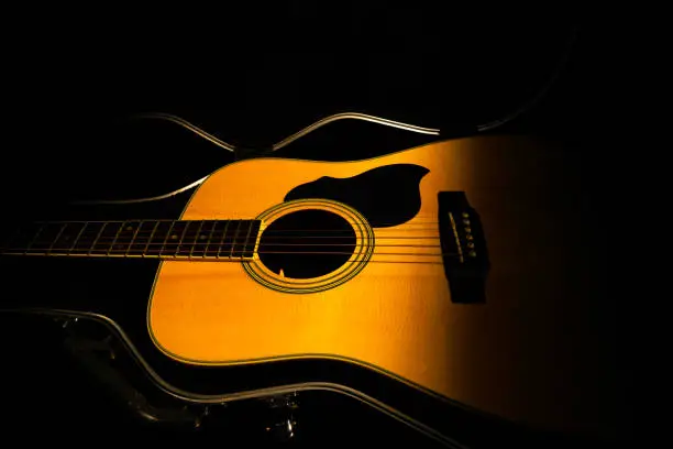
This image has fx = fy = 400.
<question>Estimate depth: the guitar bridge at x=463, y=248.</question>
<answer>14 in</answer>
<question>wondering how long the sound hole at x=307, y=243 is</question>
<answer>4 in</answer>
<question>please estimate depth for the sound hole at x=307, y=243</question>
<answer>17 in</answer>
